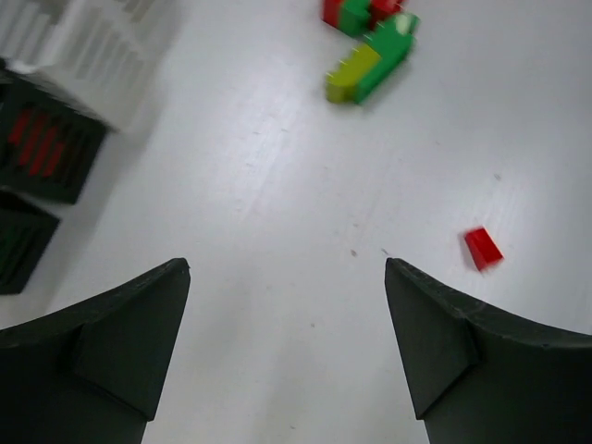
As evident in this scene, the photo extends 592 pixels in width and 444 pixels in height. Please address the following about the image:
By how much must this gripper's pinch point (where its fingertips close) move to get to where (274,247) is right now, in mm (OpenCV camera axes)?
(-15, 2, 168)

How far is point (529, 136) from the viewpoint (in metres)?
0.320

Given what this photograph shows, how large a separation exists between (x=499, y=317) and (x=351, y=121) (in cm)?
27.0

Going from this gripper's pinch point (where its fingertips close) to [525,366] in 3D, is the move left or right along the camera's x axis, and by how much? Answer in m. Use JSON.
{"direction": "right", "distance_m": 0.043}

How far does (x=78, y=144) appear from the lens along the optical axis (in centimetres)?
30.3

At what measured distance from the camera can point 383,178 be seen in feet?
1.051

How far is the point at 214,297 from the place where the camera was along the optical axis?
314 millimetres

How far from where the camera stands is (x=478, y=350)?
0.241 ft

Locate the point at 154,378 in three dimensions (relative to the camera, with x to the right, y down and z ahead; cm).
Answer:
(-4.7, 4.9, 11.7)

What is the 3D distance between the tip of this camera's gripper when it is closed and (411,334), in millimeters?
56

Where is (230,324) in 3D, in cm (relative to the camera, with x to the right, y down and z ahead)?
(-5.8, 8.3, 31.0)

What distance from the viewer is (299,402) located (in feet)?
0.985

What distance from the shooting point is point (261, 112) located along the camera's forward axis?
1.091 feet

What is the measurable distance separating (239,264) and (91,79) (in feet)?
0.607

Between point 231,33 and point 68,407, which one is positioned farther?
point 231,33

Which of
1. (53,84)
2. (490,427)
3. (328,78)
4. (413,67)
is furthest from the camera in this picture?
(413,67)

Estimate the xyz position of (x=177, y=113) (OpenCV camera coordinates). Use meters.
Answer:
(-0.113, -0.106, 0.336)

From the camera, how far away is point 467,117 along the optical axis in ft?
1.063

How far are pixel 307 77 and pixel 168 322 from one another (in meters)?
0.275

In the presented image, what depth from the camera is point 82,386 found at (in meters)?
0.079

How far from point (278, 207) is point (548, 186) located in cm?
23.7

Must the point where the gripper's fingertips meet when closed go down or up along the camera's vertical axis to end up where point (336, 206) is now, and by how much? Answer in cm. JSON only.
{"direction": "up", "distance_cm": 3.4}

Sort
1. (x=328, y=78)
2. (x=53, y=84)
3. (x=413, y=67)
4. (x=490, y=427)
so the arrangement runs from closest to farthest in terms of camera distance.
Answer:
1. (x=490, y=427)
2. (x=53, y=84)
3. (x=328, y=78)
4. (x=413, y=67)

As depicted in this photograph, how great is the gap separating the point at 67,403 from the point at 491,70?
0.384 m

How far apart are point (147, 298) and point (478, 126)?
31.7 cm

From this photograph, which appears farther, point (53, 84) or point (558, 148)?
point (558, 148)

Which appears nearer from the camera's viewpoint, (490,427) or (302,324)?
(490,427)
